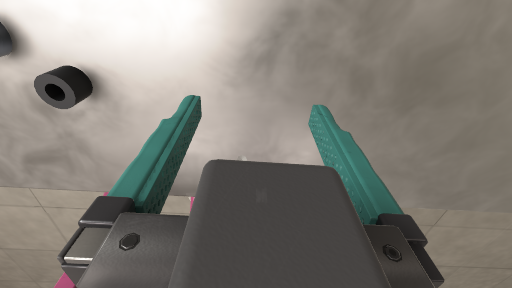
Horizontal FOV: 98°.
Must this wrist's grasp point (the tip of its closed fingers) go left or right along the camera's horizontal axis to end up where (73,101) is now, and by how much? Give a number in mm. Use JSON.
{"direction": "left", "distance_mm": 191}

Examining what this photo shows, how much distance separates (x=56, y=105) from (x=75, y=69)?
43 millimetres

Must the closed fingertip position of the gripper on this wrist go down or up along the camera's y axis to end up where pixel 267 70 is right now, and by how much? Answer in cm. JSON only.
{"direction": "up", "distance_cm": 5.6}

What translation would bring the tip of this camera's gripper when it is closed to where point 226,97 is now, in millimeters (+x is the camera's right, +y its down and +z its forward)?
(-35, -30, 97)

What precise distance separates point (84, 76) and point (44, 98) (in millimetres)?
43

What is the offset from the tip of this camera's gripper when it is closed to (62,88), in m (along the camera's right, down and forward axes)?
(-0.195, -0.031, 0.059)

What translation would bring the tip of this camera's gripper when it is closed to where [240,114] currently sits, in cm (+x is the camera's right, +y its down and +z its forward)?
(-1.9, -1.1, 11.0)

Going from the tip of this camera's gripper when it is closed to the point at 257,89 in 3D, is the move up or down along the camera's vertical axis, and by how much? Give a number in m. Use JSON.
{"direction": "up", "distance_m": 0.038}

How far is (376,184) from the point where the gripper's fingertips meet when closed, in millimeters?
97

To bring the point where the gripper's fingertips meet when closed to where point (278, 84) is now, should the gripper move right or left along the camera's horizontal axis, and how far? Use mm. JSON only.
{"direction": "right", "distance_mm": 25}

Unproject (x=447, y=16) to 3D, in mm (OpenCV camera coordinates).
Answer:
(185, -123, 217)

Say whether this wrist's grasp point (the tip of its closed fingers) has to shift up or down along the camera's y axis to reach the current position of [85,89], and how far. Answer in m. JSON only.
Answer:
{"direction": "up", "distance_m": 0.035}

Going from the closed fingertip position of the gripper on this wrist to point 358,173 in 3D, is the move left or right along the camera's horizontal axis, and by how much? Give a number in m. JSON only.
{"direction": "right", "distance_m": 0.046}

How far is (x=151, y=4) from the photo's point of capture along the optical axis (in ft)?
0.692

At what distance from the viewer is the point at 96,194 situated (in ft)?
5.171

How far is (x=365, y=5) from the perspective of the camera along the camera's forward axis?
0.212 meters

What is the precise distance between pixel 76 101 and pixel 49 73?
32 millimetres

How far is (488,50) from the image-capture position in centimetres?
23.4

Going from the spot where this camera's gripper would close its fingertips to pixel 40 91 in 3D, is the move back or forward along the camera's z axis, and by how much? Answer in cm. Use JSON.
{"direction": "forward", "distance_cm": 6.1}

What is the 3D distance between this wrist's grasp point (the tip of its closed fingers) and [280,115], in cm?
11.5
